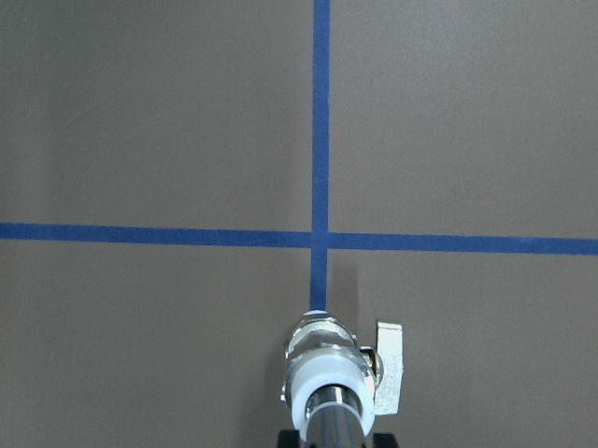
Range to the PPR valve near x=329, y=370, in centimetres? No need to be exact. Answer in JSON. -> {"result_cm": 18}
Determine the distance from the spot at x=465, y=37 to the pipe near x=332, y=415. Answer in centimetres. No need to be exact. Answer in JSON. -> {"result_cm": 23}
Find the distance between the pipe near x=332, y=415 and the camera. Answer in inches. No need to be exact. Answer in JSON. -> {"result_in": 6}
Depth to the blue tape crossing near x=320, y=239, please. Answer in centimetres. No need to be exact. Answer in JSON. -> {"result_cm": 26}
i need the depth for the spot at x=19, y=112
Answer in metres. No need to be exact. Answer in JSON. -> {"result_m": 0.26}
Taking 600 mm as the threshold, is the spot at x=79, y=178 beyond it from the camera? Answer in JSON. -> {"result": false}
